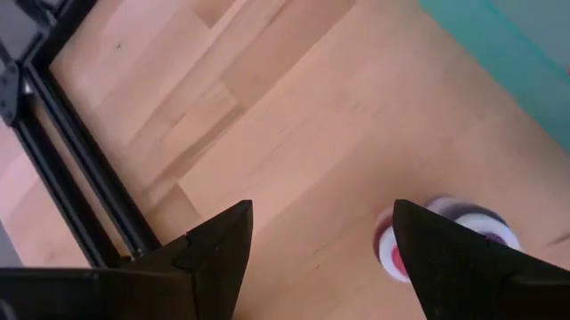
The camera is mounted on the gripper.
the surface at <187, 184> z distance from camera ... 293 mm
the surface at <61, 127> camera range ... 326 mm
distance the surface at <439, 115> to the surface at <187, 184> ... 240 mm
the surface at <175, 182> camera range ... 297 mm
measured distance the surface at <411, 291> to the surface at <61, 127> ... 391 mm
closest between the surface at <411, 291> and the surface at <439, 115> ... The surface at <411, 291>
